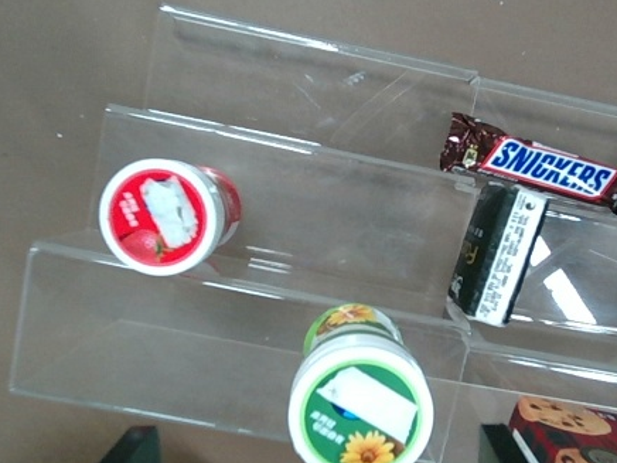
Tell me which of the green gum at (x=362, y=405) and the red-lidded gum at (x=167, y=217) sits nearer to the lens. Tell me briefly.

Looks like the green gum.

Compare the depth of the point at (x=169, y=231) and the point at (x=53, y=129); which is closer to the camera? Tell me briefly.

The point at (x=169, y=231), by the look of it.

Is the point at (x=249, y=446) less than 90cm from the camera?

yes

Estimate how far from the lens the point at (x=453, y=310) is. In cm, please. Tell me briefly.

Maybe 32.1cm.

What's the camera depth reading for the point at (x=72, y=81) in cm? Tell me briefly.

42.6cm, roughly.

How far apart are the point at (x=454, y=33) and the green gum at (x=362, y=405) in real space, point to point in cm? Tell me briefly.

Roughly 31.4cm in a straight line.

